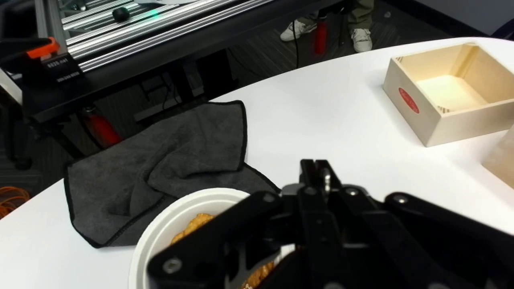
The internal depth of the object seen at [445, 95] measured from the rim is 59 millimetres.
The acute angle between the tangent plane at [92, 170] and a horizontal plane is 1 deg.
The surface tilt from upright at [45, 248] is 90 deg.
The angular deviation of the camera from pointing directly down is 40 deg.
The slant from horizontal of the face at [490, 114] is 89 deg.
